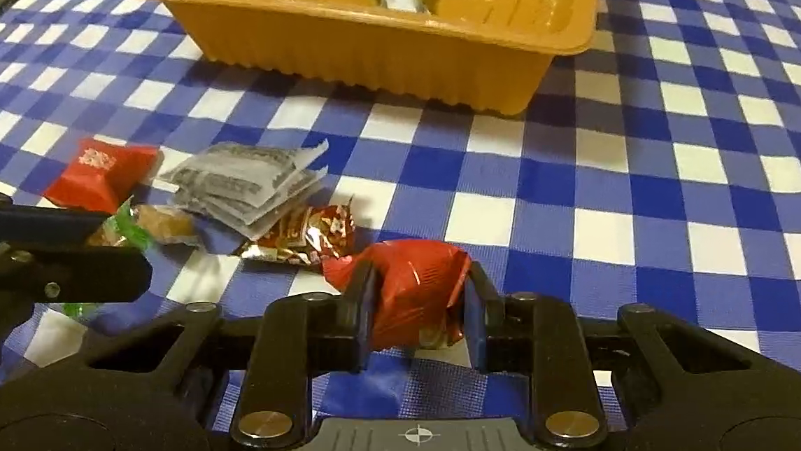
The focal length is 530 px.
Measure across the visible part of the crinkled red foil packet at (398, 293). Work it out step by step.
True size ≈ 2.9 cm
Opposite edges: (395, 240), (402, 348)
Size in the image = sqrt((402 - 395)^2 + (348 - 240)^2) = 108 px
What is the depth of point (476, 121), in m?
0.274
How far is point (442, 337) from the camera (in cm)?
13.2
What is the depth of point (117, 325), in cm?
18.6
